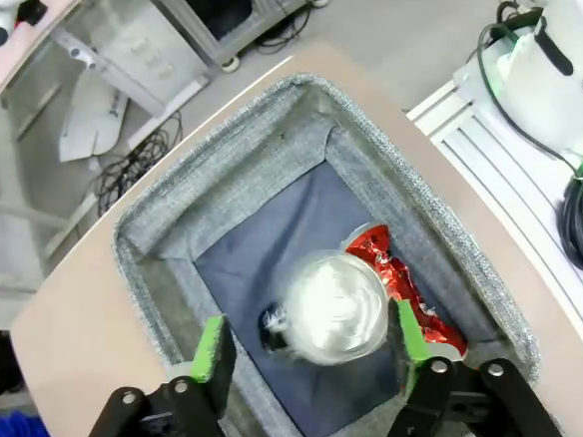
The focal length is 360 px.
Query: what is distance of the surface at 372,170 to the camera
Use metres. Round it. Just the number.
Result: 0.31
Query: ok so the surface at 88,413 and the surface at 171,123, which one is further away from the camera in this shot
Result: surface at 171,123
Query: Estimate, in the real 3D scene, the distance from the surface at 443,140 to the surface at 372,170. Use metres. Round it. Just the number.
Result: 0.20
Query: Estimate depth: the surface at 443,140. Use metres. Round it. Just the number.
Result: 0.44
